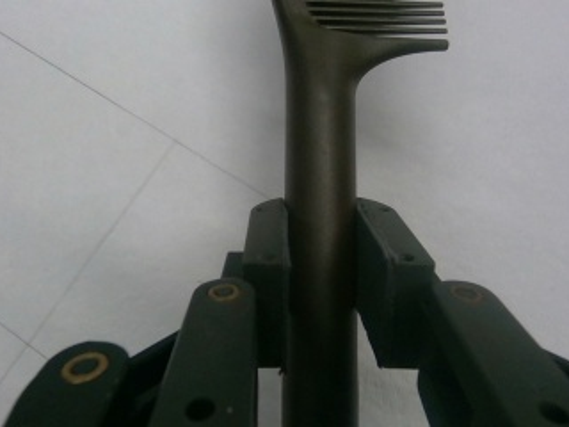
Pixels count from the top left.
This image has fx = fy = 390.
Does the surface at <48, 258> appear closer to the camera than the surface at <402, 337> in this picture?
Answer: no
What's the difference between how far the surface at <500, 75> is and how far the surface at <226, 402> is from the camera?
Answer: around 4.2 inches
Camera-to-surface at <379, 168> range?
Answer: around 5.8 inches
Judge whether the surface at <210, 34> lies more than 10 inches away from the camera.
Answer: no
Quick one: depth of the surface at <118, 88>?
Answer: around 6.3 inches
